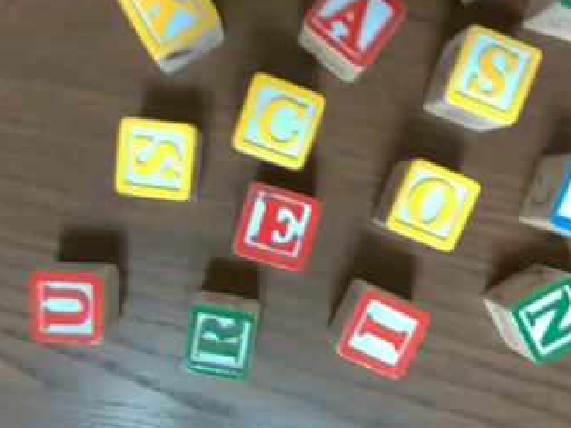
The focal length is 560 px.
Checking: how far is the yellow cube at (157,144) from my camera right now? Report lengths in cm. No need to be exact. About 22 cm from the camera.
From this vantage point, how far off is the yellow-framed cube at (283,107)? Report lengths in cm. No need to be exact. Maybe 22 cm.
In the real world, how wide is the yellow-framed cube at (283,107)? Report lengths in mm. Somewhere near 29 mm.
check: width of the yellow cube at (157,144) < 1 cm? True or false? false
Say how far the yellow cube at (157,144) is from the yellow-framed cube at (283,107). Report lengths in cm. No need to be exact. I get 5 cm.
